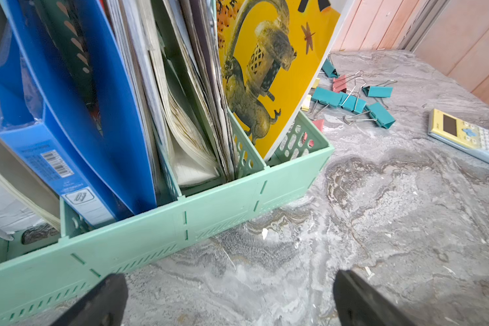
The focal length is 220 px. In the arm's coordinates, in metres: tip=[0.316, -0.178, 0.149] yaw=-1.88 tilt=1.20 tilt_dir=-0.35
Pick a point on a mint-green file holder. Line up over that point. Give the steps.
Mint-green file holder: pixel (193, 222)
Spot straight below the gripper: (213, 323)
Offset right in the picture ≈ -0.023 m
Offset up in the picture ≈ 0.063 m
Picture right, in the arm's axes = (cos(yaw), sin(yaw)) = (cos(-1.88), sin(-1.88)) = (-0.304, -0.953)
Picture up, in the arm's axes = (-sin(yaw), cos(yaw)) = (0.953, -0.304)
Move = offset right × picture right + offset up × picture up = -0.023 × (-0.304, -0.953) + 0.063 × (0.953, -0.304) = (0.067, 0.003) m
New position = tip + move = (0.316, -0.178) + (0.067, 0.003) = (0.383, -0.175) m
Distance to move = √(0.067² + 0.003²) = 0.067 m
Already lined up (within 0.02 m)? 0.067 ≥ 0.02, so no
